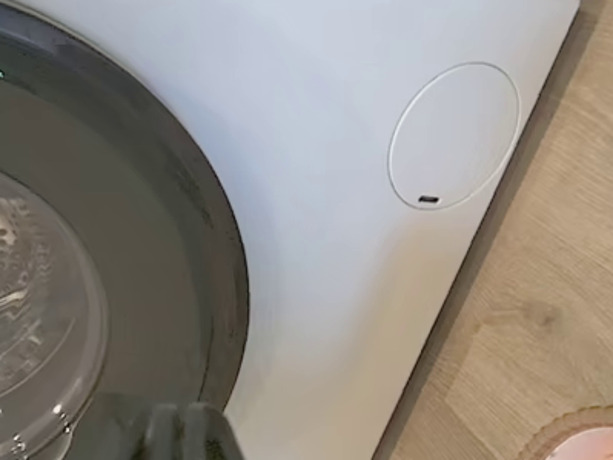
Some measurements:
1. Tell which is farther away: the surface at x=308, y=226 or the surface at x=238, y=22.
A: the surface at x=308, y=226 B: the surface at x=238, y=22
A
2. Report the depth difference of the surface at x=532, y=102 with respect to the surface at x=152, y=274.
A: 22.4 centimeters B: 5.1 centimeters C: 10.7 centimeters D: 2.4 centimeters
C
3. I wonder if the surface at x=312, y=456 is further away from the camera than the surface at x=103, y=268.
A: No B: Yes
B
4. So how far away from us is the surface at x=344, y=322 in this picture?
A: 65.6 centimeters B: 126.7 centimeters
A
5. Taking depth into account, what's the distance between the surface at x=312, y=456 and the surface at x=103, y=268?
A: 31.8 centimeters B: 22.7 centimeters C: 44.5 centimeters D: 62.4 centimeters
A
